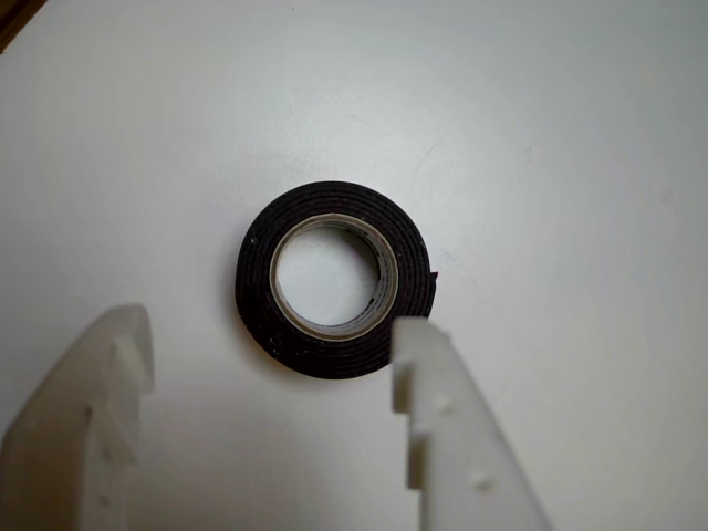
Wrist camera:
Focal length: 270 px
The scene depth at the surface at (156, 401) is 6.2 in.
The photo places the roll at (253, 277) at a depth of 5.9 in.
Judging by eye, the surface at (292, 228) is 6.1 in from the camera.
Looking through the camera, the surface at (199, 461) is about 6.2 in away.
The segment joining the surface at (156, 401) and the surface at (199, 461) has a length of 1.7 in.
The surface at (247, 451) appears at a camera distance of 6.3 in.
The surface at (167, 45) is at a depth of 6.7 in.
